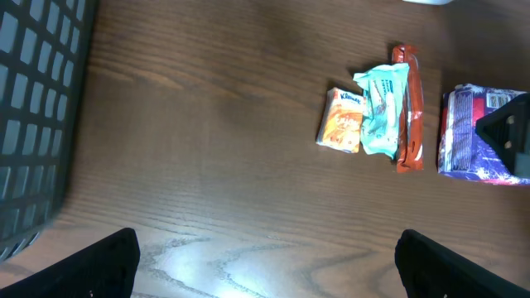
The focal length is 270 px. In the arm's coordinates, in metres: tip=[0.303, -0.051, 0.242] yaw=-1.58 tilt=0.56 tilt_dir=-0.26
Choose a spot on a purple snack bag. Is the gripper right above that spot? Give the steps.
Purple snack bag: at (469, 162)
Where the gripper would land: (234, 192)
Error right in the image: about 0.296 m
Error up in the image: about 0.043 m
Image right, in the arm's axes = (cos(yaw), sin(yaw)) = (cos(-1.58), sin(-1.58)) = (-0.009, -1.000)
Image up, in the arm's axes = (-sin(yaw), cos(yaw)) = (1.000, -0.009)
Move = error right * image right + error up * image up = 0.296 * (-0.009, -1.000) + 0.043 * (1.000, -0.009) = (0.040, -0.296) m
Goal = tip + move = (0.303, -0.051) + (0.040, -0.296) = (0.343, -0.347) m
Distance to move = sqrt(0.040^2 + (-0.296)^2) = 0.299 m
Lined up (within 0.02 m)? 0.299 >= 0.02, so no
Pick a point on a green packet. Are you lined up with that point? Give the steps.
Green packet: at (383, 82)
Where the gripper would land: (234, 192)
Error right in the image: about 0.181 m
Error up in the image: about 0.141 m
Image right, in the arm's axes = (cos(yaw), sin(yaw)) = (cos(-1.58), sin(-1.58)) = (-0.009, -1.000)
Image up, in the arm's axes = (-sin(yaw), cos(yaw)) = (1.000, -0.009)
Move = error right * image right + error up * image up = 0.181 * (-0.009, -1.000) + 0.141 * (1.000, -0.009) = (0.139, -0.182) m
Goal = tip + move = (0.303, -0.051) + (0.139, -0.182) = (0.442, -0.233) m
Distance to move = sqrt(0.139^2 + (-0.182)^2) = 0.229 m
Lined up (within 0.02 m)? 0.229 >= 0.02, so no
